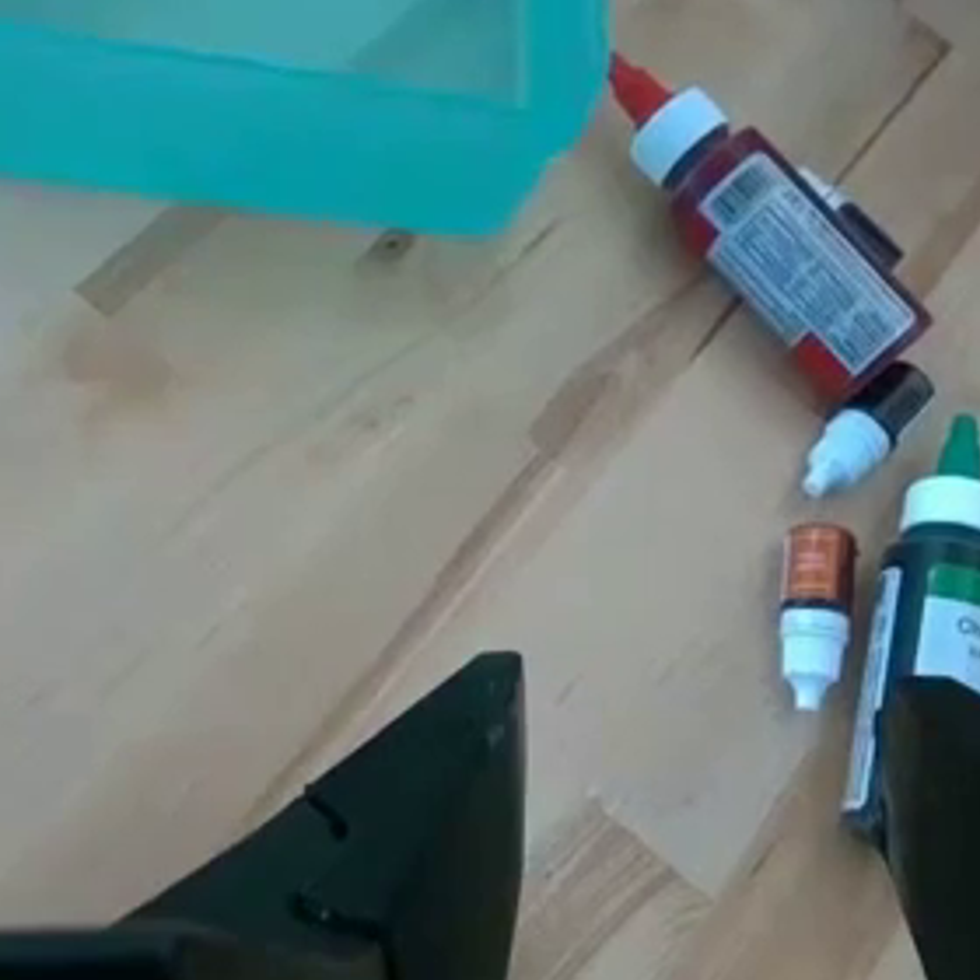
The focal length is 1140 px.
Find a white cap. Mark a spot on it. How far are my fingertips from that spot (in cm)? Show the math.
Where the fingertips would meet: at (716, 714), depth ≈ 11.0 cm
White cap: at (691, 117), depth ≈ 31.5 cm
Forward = object depth − fingertip depth = 31.5 − 11.0 = 20.5 cm
Right of the fingertips ≈ 1.2 cm
Down from the fingertips ≈ -13.0 cm
Distance = √(forward² + right² + down²) = √(20.5² + 1.2² + (-13.0)²) = 24.3 cm
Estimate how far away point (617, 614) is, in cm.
29.0
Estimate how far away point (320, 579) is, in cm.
27.2
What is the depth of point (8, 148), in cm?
26.9
